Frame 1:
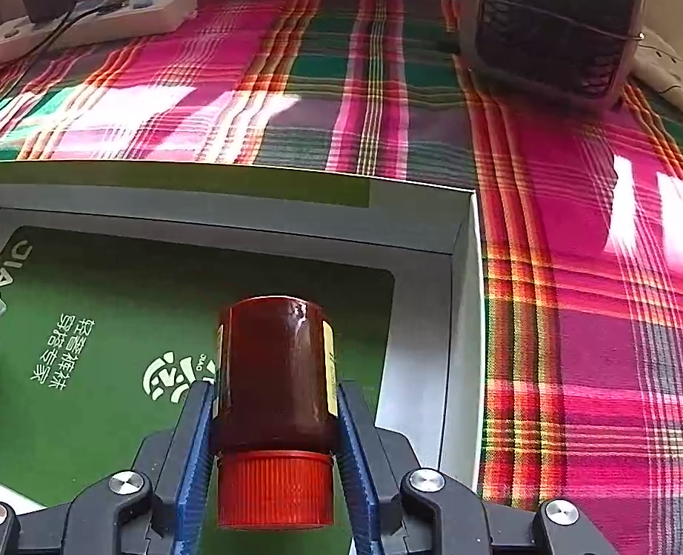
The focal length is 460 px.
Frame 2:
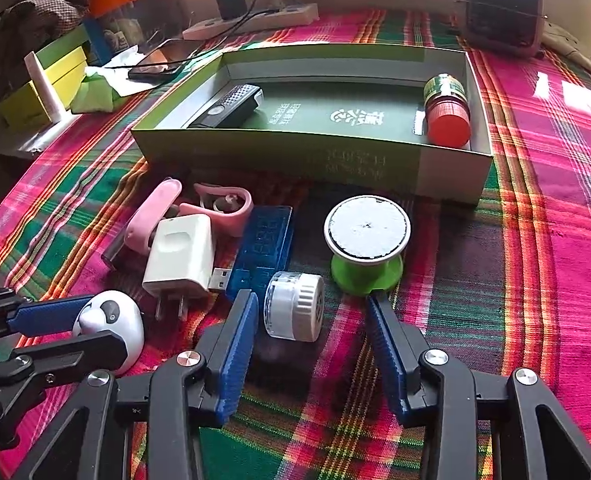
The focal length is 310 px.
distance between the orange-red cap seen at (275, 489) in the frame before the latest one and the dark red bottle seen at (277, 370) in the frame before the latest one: 3 cm.
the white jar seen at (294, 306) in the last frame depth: 11 cm.
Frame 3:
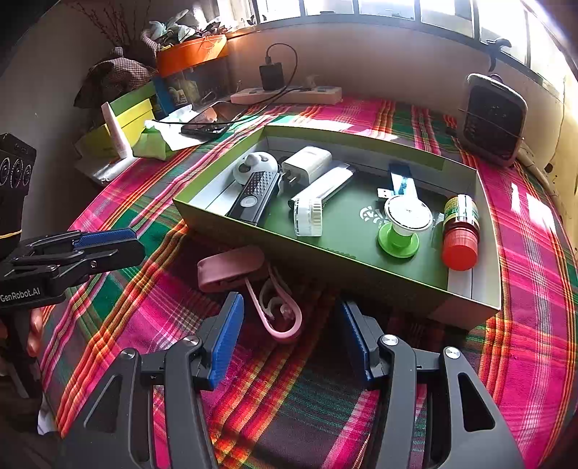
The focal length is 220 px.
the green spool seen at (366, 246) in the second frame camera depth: 12 cm.
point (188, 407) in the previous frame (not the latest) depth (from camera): 6 cm.
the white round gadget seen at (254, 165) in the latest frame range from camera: 21 cm.
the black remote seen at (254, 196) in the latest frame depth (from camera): 17 cm.
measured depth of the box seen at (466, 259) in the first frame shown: 15 cm.
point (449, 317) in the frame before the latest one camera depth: 12 cm.
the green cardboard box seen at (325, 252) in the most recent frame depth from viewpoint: 11 cm.
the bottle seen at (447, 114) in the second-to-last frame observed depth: 16 cm.
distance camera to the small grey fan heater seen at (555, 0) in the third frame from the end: 21 cm.
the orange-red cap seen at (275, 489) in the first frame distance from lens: 9 cm.
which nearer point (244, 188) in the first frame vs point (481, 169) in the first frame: Point (244, 188) in the first frame.
